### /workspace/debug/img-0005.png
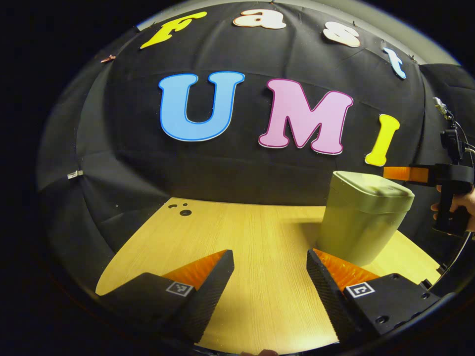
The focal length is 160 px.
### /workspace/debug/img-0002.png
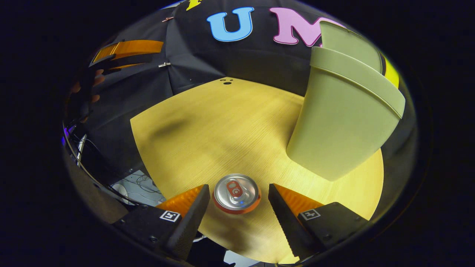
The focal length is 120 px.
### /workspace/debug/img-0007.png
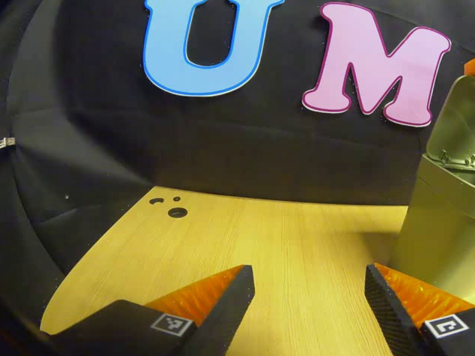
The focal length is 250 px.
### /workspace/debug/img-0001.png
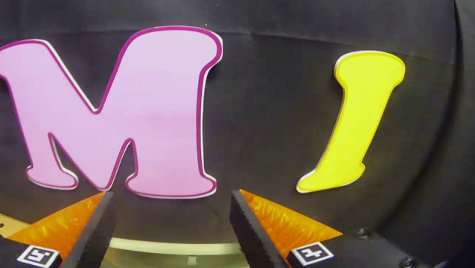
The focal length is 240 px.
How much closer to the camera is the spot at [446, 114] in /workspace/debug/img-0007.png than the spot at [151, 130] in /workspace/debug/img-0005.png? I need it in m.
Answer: 0.270 metres
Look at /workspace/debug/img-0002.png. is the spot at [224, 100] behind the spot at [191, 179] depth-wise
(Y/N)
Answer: Y
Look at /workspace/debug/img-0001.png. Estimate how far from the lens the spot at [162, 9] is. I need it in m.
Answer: 0.232 metres
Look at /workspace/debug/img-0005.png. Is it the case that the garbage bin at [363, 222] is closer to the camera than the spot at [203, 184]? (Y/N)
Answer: Y
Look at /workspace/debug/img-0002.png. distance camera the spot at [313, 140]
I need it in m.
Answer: 0.194 metres
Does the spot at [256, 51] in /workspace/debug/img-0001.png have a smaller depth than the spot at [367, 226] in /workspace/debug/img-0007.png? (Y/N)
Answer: Y
